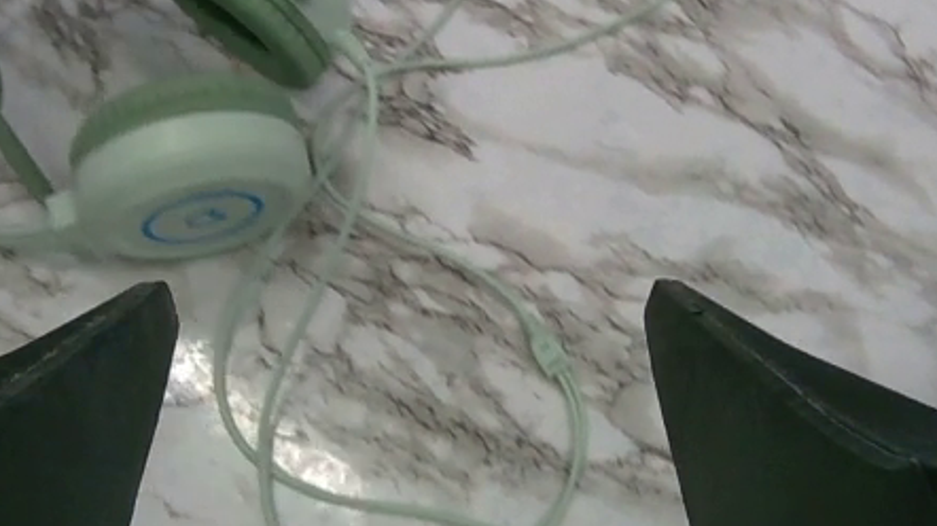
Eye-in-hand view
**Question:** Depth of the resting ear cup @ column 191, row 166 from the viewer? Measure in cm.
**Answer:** approximately 29.7 cm

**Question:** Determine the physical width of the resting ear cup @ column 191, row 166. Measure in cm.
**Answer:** approximately 8.7 cm

